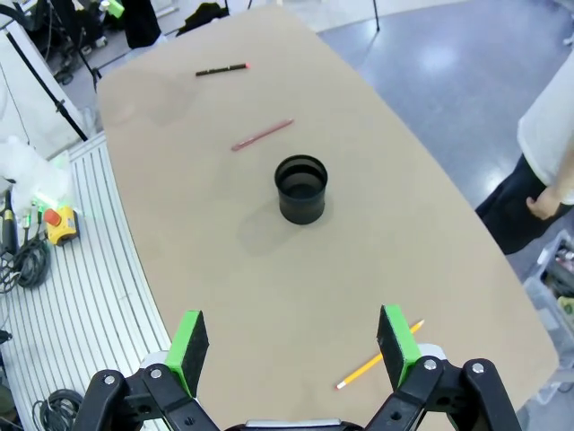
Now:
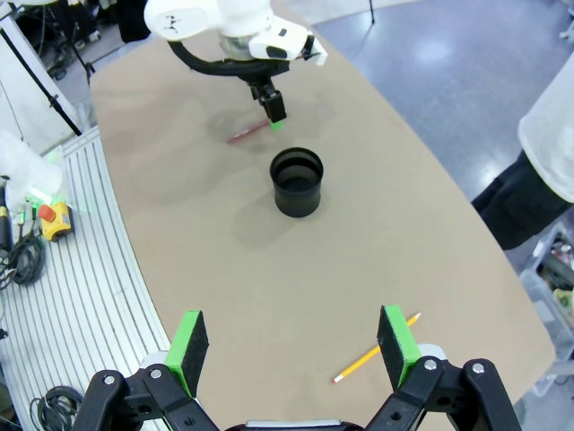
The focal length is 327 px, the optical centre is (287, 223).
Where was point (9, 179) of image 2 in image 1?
[15, 182]
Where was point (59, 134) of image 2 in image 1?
[65, 139]
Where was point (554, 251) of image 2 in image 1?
[559, 259]
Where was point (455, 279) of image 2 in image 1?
[458, 286]
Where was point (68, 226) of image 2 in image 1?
[73, 231]
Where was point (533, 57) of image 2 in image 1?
[537, 64]
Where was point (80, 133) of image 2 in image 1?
[86, 138]
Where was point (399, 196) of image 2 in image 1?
[403, 203]
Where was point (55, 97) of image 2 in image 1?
[61, 102]
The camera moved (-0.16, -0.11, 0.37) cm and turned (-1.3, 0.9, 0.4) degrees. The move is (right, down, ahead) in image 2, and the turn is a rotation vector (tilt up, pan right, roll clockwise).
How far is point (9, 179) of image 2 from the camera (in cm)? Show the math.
In image 1: (15, 182)
Lens distortion: too large to triangulate
Depth by eye ~ 61.3 cm
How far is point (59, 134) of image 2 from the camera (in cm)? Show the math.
In image 1: (65, 139)
Lens distortion: too large to triangulate
Depth by eye ~ 168.3 cm
